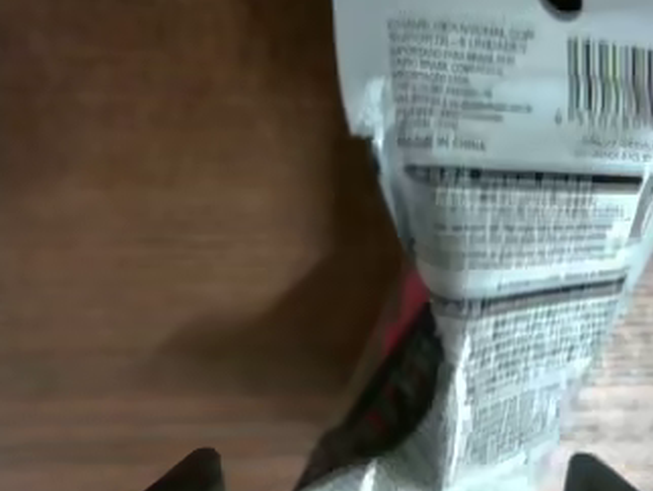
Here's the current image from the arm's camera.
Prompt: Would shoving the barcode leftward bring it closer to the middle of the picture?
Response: yes

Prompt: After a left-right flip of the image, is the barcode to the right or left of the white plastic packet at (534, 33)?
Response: left

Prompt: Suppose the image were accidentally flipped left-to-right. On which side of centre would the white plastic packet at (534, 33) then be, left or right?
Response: left

